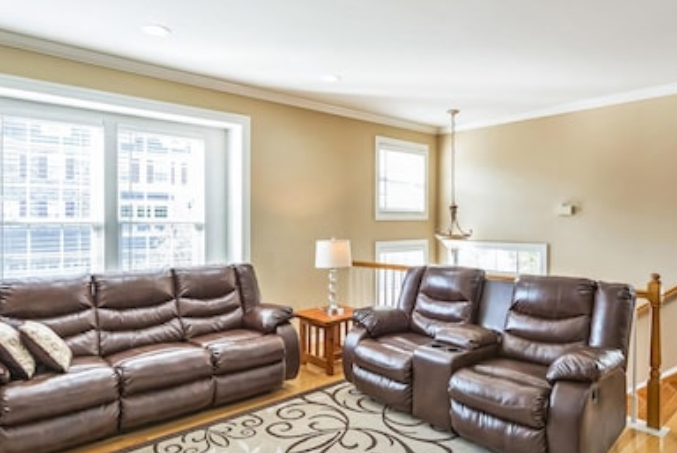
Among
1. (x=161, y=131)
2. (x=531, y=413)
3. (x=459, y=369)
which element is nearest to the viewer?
(x=531, y=413)

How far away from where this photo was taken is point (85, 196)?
4.17 meters

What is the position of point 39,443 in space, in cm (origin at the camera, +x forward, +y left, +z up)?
(281, 170, -124)

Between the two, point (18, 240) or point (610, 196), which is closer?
point (18, 240)

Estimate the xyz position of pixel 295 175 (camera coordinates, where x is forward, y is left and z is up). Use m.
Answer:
(5.21, 0.46, 0.56)

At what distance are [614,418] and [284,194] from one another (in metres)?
3.57

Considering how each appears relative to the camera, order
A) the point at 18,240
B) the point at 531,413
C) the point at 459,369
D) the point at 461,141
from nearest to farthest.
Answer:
the point at 531,413
the point at 459,369
the point at 18,240
the point at 461,141

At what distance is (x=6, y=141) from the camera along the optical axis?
3.77m

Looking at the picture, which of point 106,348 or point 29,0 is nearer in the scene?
point 29,0

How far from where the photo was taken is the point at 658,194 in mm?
4610

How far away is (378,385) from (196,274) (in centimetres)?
181

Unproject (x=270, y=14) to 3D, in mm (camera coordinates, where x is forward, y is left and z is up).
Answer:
(3048, 430, 1365)

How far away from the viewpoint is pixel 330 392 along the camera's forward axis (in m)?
3.92

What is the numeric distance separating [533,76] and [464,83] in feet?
2.07

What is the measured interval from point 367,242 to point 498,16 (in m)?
3.43

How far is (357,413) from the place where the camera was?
3472 millimetres

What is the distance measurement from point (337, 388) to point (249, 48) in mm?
2843

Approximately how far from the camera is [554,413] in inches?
98.4

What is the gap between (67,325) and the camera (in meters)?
3.47

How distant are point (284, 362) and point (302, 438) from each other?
838mm

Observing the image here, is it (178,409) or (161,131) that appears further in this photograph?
(161,131)

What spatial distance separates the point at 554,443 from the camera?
98.5 inches

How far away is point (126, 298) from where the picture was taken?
378cm
